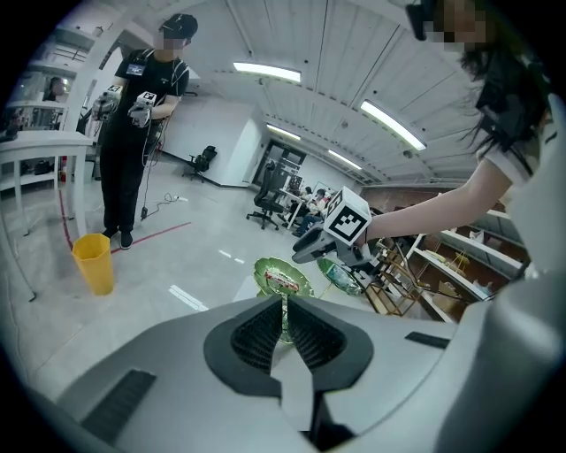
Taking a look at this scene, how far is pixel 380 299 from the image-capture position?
1506 millimetres

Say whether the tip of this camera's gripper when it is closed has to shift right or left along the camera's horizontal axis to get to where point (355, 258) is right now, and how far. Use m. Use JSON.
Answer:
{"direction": "right", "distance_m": 0.148}

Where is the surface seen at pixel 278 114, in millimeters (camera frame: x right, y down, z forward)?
(-215, -3625, 3461)

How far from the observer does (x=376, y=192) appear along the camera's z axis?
4.232 metres

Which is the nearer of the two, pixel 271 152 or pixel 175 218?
pixel 175 218

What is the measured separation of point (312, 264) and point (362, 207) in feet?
6.154

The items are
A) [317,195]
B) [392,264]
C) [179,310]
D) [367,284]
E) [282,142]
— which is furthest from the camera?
[282,142]

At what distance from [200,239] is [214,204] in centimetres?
127.9

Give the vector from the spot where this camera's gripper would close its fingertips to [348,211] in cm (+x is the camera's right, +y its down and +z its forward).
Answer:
(9.9, -8.4, 10.0)

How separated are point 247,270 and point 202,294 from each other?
504 millimetres

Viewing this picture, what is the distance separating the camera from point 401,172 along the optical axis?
2.926 metres

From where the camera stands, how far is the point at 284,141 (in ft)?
15.481

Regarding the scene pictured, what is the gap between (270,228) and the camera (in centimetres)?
254.7

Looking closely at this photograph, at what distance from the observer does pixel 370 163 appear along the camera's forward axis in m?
3.722

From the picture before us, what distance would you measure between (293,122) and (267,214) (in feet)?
10.670

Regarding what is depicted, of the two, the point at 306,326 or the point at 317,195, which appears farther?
the point at 317,195

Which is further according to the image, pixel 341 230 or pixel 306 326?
pixel 341 230

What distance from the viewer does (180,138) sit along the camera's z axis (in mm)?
3254

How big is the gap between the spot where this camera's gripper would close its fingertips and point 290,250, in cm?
200.7

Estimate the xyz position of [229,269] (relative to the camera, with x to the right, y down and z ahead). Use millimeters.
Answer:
(-500, 365, 1128)

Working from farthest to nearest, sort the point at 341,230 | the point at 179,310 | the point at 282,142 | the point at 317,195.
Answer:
1. the point at 282,142
2. the point at 317,195
3. the point at 179,310
4. the point at 341,230

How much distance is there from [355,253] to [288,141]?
563.5 cm

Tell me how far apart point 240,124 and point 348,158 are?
3.433 m

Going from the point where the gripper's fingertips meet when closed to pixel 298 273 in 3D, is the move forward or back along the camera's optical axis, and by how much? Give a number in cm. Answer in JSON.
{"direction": "forward", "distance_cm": 34.3}

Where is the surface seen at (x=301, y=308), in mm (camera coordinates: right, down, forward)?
(11, 55, 85)

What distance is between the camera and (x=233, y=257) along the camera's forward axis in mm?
1305

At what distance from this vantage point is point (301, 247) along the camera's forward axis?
1.149 ft
